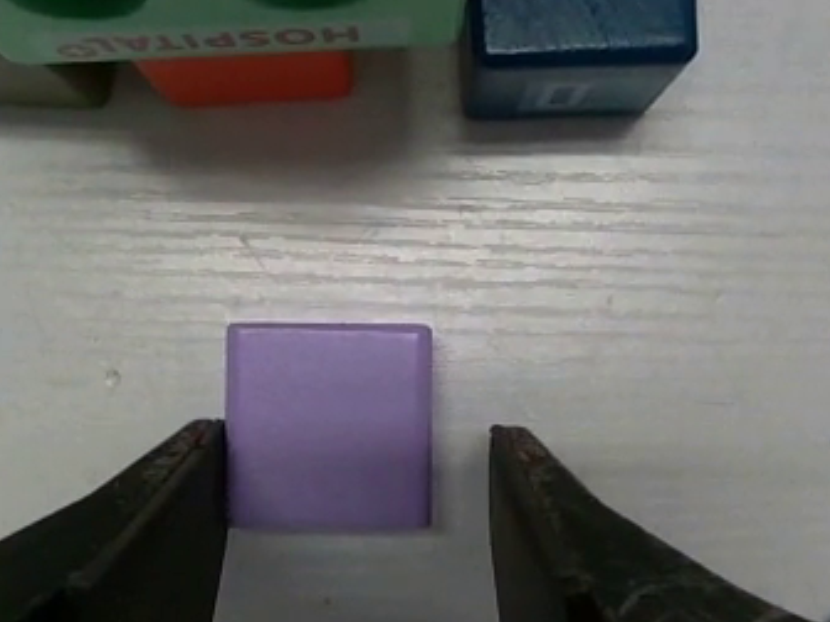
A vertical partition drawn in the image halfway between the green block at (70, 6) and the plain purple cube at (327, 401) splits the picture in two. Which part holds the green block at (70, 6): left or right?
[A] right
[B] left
[B]
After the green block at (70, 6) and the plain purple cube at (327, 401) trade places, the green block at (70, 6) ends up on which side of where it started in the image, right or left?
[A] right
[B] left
[A]
